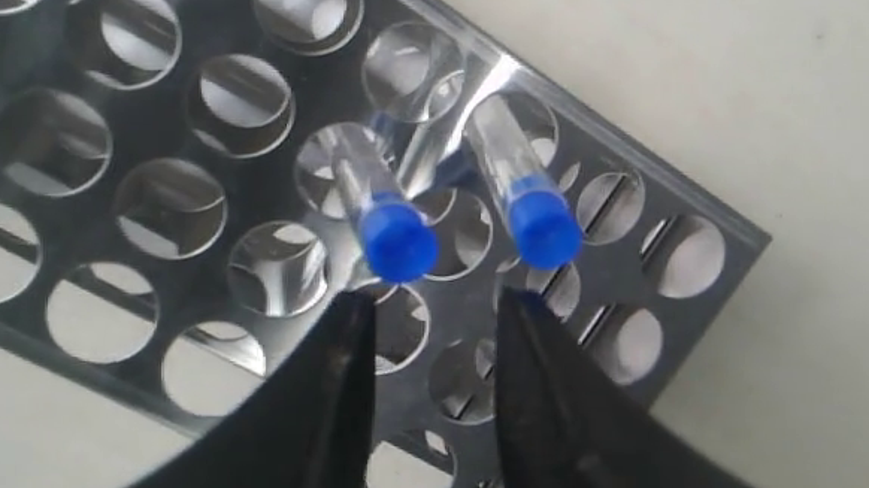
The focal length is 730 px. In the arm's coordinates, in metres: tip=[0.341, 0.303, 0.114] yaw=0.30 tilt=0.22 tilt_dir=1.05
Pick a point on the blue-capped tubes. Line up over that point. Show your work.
Blue-capped tubes: at (397, 239)
Going straight down, the gripper lands at: (373, 162)
Error right in the image ≈ -0.006 m, ignoring height (the point only appears right of the landing spot because of the viewpoint)
Error up in the image ≈ 0.014 m, ignoring height (the point only appears below the landing spot because of the viewpoint)
Image right, in the arm's axes = (cos(yaw), sin(yaw)) = (cos(0.30), sin(0.30)) = (0.955, 0.296)
Image up, in the arm's axes = (-sin(yaw), cos(yaw)) = (-0.296, 0.955)
Move = error right * image right + error up * image up = -0.006 * (0.955, 0.296) + 0.014 * (-0.296, 0.955) = (-0.010, 0.012) m
New position = tip + move = (0.341, 0.303) + (-0.010, 0.012) = (0.331, 0.315) m
Distance to move = sqrt((-0.010)^2 + 0.012^2) = 0.016 m
Already lined up (within 0.02 m)? 0.016 < 0.02, so yes
